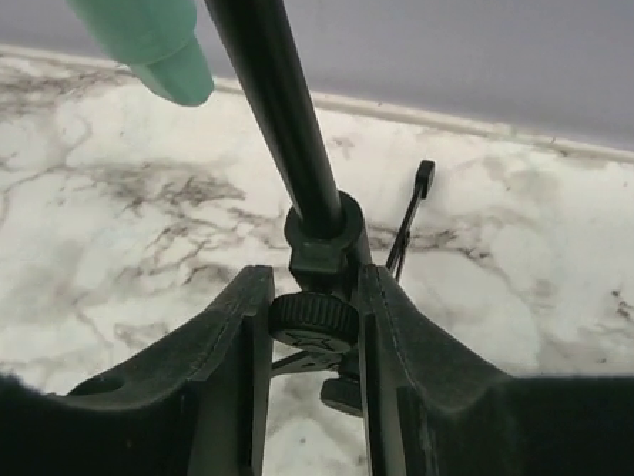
How far does the stand seen at (242, 19) lie from the point of view of this shot? -> roughly 7.7 cm
How far does the surface at (151, 254) lie from the point of view of this shot? -> roughly 32.4 cm
How far does the surface at (171, 198) lie from the point of view of this shot? -> roughly 33.8 cm
How far does the surface at (258, 76) lie from the point of view of this shot? -> roughly 8.7 cm
